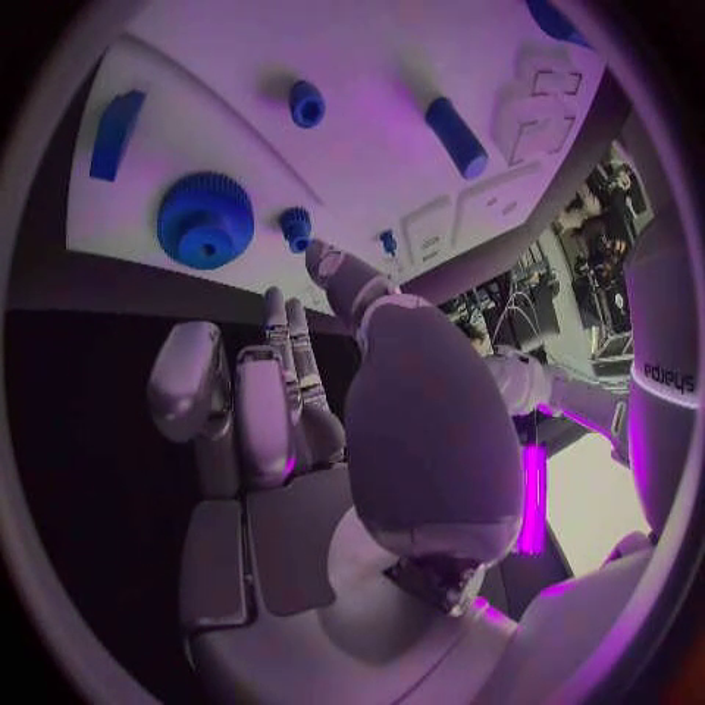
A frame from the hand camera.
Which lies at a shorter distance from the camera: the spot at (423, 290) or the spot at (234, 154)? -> The spot at (234, 154) is closest.
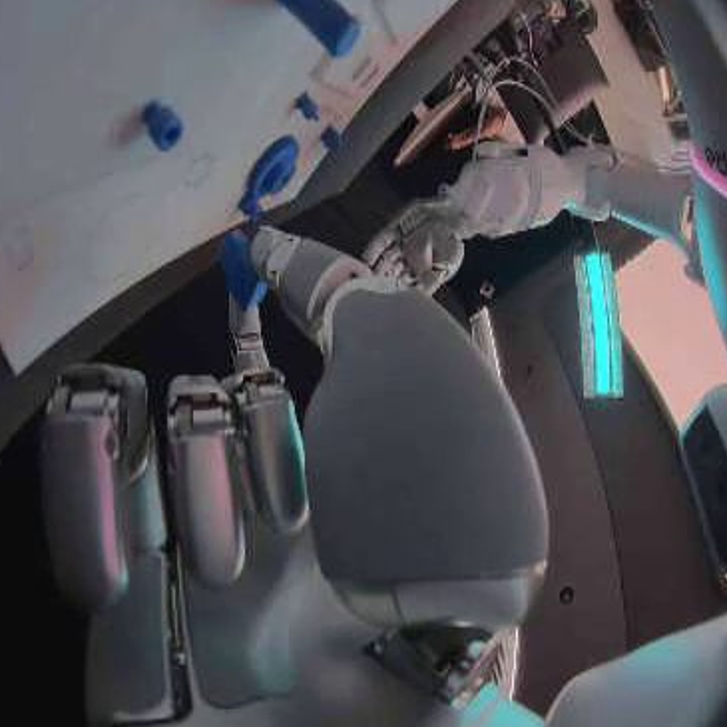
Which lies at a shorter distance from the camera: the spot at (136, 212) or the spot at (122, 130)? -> The spot at (122, 130) is closest.
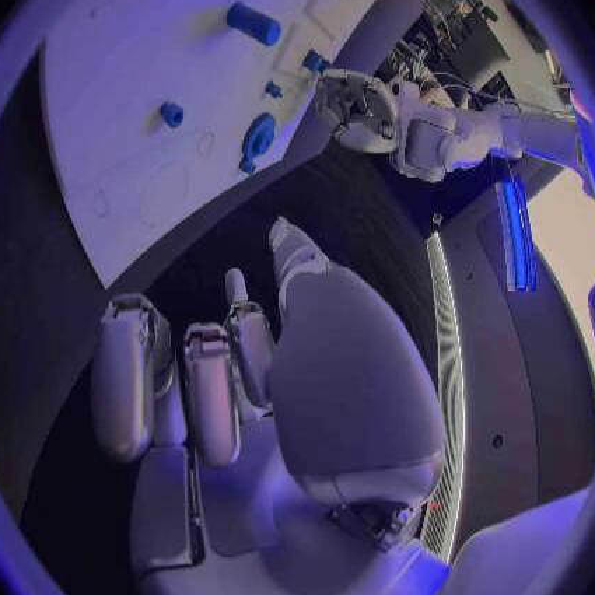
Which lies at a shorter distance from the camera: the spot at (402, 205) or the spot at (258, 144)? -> The spot at (258, 144) is closest.
